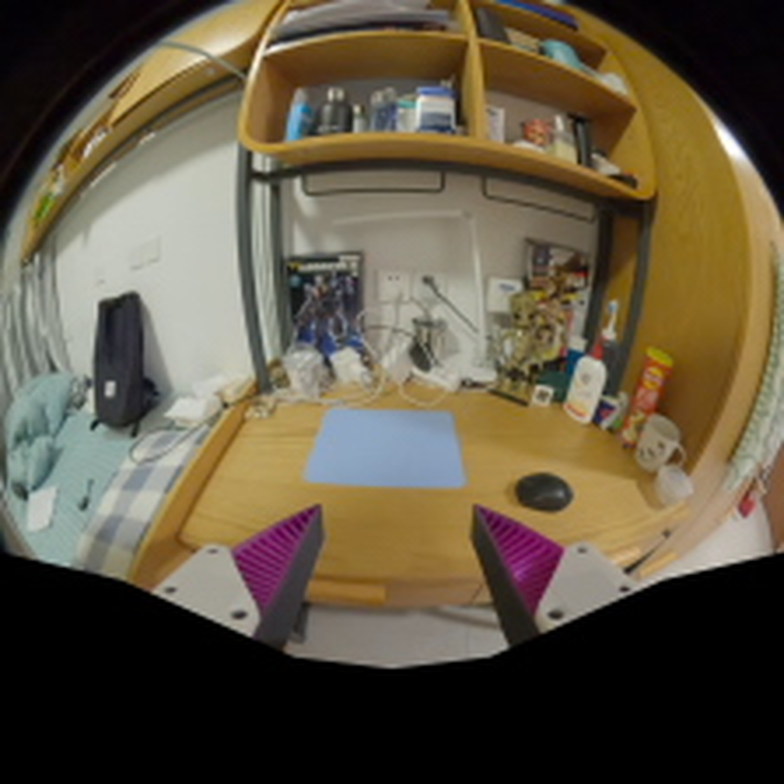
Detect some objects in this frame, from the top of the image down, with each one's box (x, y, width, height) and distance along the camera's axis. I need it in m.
- robot figurine: [490, 273, 77, 133]; 0.735 m
- robot figurine: [294, 276, 60, 81]; 0.744 m
- white glue bottle: [564, 332, 42, 92]; 0.563 m
- red chip can: [620, 346, 52, 102]; 0.480 m
- blue mouse pad: [304, 410, 162, 80]; 0.551 m
- black computer mouse: [514, 472, 60, 39]; 0.404 m

